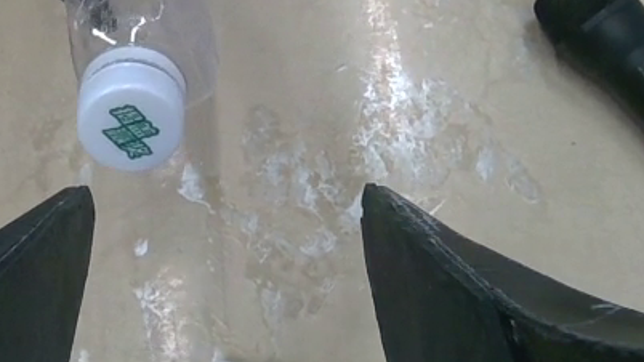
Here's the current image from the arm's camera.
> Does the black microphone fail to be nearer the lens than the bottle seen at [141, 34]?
yes
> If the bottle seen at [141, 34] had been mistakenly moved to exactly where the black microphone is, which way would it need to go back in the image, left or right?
left
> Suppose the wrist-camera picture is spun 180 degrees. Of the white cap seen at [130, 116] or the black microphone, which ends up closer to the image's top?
the white cap
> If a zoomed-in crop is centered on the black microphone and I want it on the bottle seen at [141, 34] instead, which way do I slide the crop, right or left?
left
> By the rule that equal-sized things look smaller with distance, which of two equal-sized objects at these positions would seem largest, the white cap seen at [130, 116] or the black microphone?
the white cap
